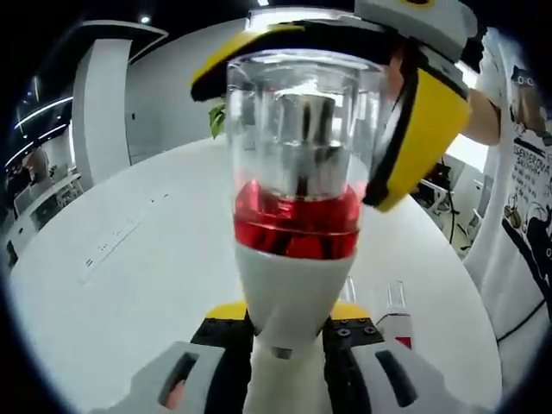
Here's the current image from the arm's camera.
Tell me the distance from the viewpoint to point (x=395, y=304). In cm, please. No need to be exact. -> approx. 15 cm
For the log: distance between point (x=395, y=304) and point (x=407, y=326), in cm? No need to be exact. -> approx. 5 cm
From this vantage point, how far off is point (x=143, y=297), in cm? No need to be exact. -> approx. 14 cm
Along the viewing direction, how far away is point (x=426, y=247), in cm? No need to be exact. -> approx. 23 cm
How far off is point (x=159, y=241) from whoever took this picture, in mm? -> approx. 218 mm
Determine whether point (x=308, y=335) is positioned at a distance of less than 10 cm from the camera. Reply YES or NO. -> YES
